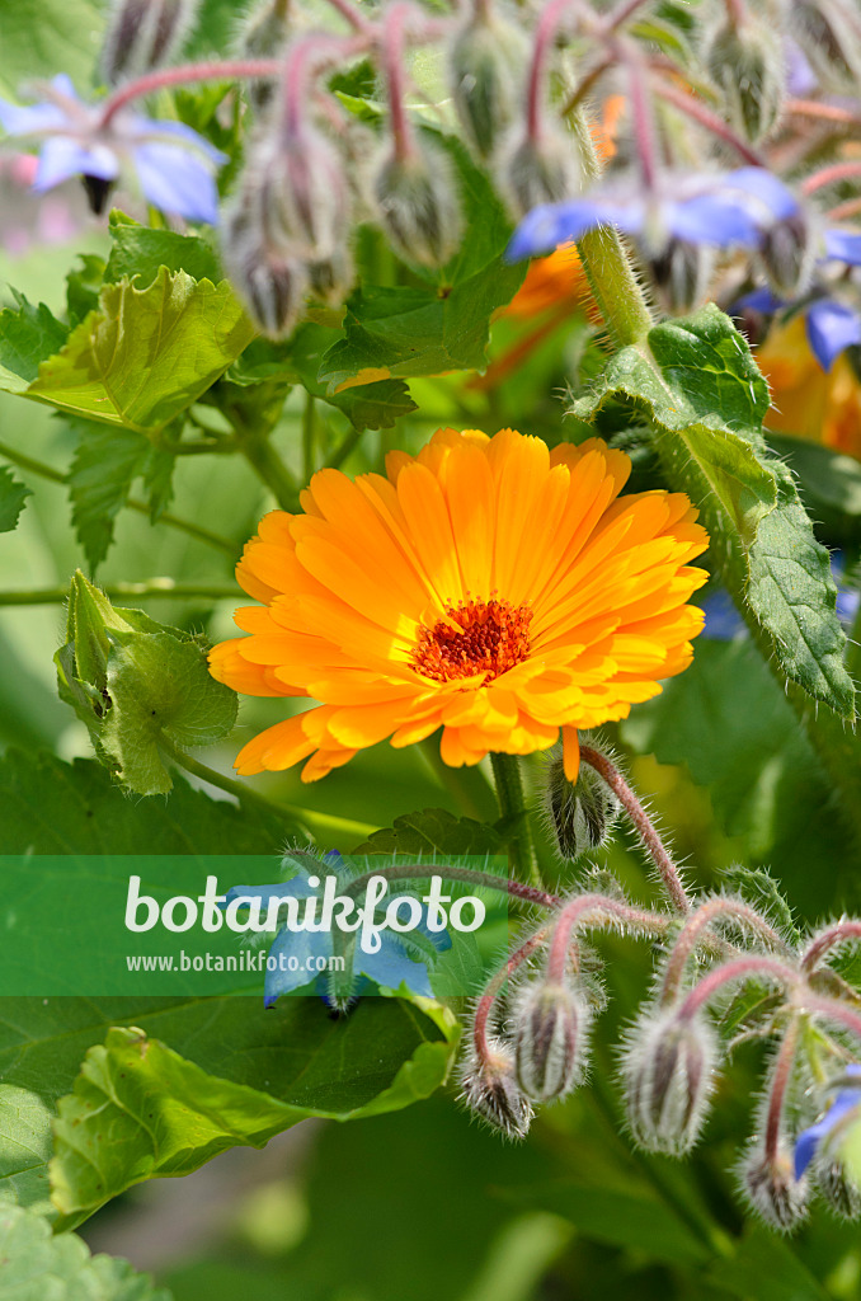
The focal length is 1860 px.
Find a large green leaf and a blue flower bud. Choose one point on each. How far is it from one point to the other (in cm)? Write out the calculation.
Large green leaf: pixel (234, 1084), depth ~ 22.1 cm
Blue flower bud: pixel (668, 1080), depth ~ 19.6 cm
Difference in the image plane ~ 4.9 cm
Depth difference = 22.1 - 19.6 = 2.5 cm
Distance = sqrt(difference in the image plane**2 + depth difference**2) = sqrt(4.9**2 + 2.5**2) = 5.5 cm
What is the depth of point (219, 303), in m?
0.239
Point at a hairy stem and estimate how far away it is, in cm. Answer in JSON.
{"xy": [640, 825], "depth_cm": 22.5}
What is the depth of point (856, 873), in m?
0.274
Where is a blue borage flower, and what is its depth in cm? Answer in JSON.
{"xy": [664, 214], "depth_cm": 18.9}
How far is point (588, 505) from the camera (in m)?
0.241
